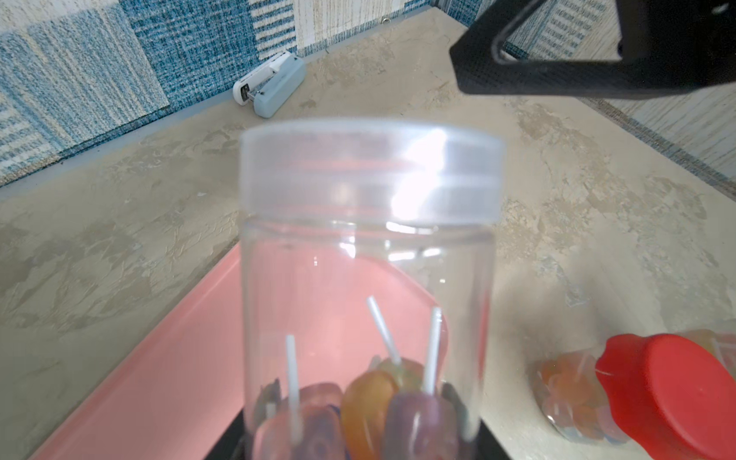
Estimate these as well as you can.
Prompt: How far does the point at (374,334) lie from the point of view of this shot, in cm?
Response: 6.3 centimeters.

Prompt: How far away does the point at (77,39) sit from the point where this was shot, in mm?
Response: 278 millimeters.

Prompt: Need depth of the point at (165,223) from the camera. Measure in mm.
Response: 289 millimeters.

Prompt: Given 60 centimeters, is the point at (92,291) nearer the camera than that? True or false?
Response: True.

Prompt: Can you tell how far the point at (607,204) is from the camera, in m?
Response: 0.385 meters.

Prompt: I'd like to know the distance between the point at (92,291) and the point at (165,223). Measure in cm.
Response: 7.9 centimeters.

